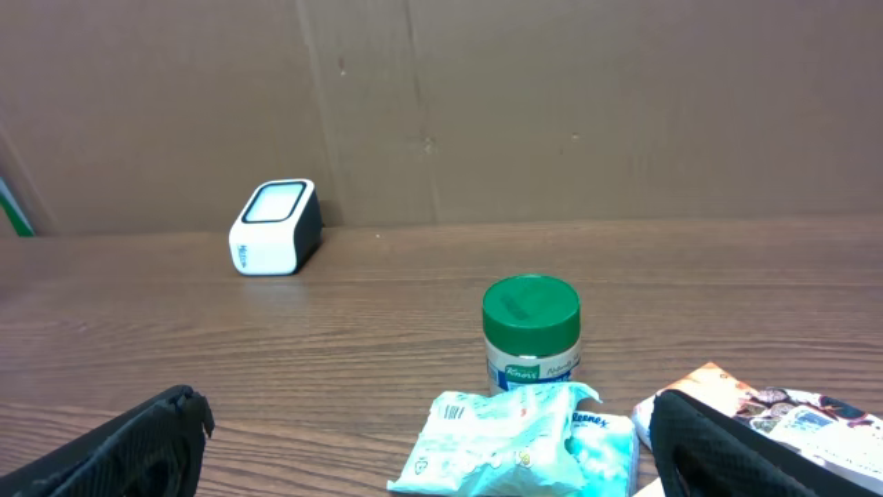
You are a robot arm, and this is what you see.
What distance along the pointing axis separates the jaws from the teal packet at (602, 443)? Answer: About 116mm.
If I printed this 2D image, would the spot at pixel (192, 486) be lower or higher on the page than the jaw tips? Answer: In the 2D image, the spot at pixel (192, 486) appears lower than the jaw tips.
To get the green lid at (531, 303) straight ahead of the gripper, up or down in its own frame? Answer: The gripper should go down.
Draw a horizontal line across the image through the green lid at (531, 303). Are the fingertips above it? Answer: No.
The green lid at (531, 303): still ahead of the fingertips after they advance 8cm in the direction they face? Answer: yes
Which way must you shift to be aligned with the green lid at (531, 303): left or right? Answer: Going by the photo, right.
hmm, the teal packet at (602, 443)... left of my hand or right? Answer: Confirmed: right.
